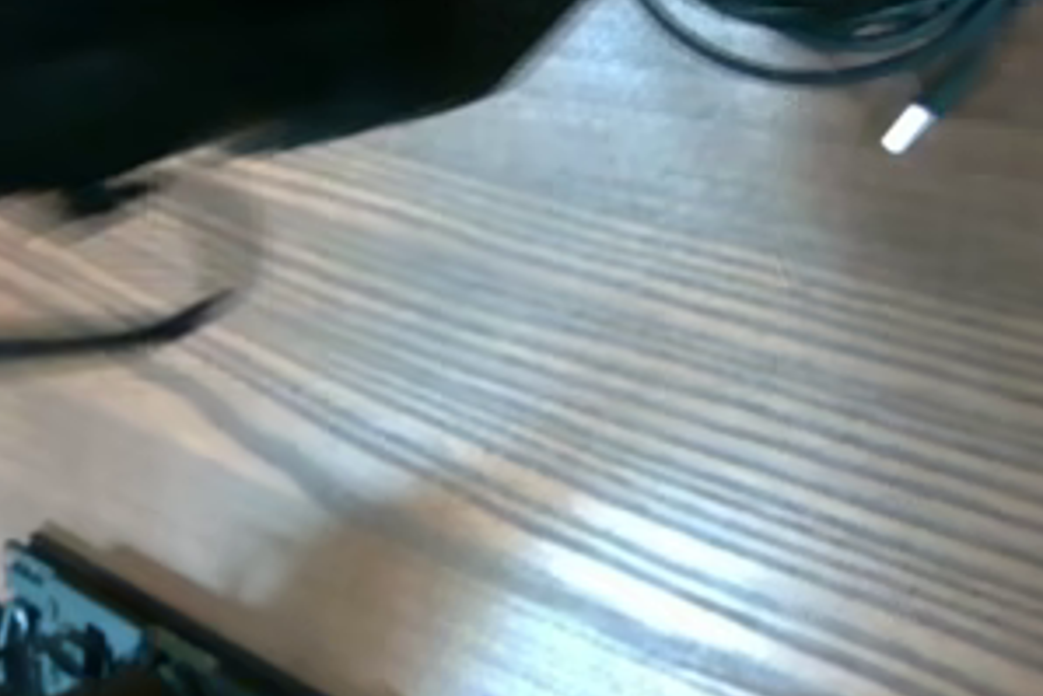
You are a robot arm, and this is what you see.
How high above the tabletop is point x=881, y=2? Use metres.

0.000

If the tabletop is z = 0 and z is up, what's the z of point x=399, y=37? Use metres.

0.176

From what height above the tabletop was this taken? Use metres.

0.311

